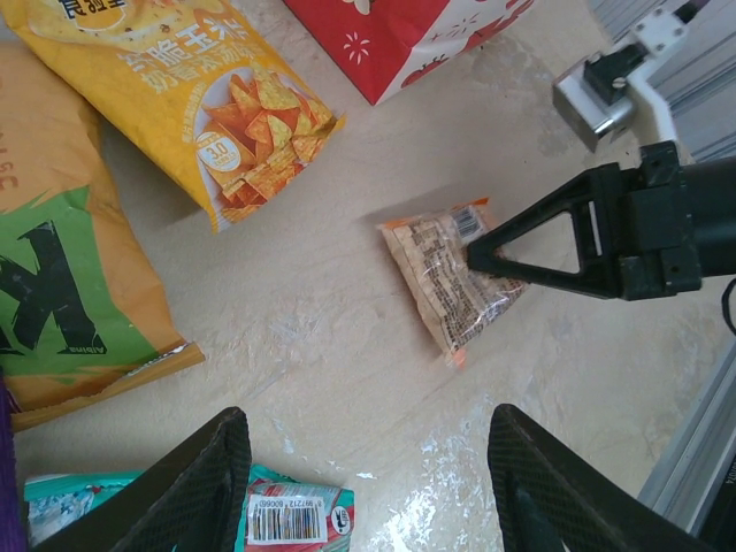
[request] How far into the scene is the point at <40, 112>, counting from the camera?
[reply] 7 inches
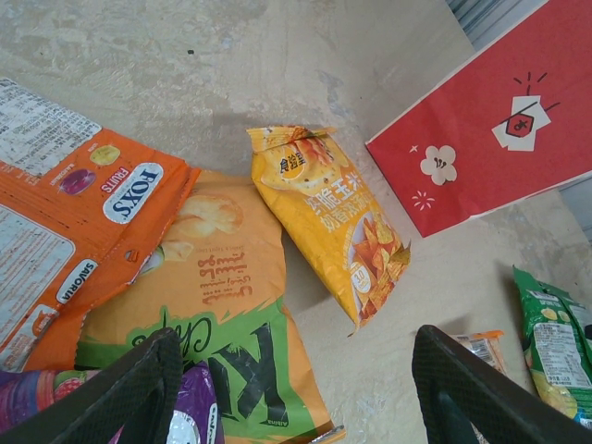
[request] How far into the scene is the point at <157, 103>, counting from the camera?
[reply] 10 inches
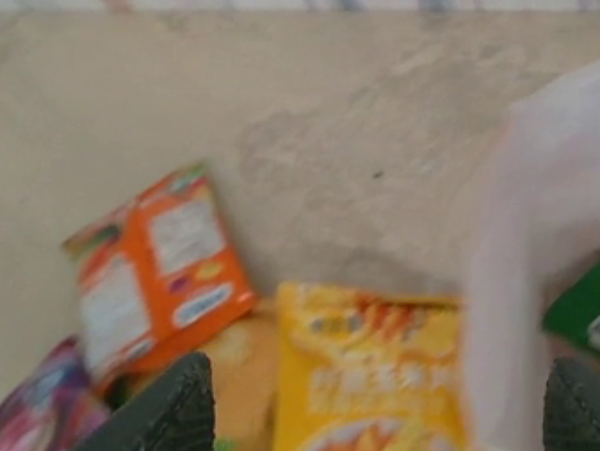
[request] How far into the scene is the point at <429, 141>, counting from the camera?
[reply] 21 inches
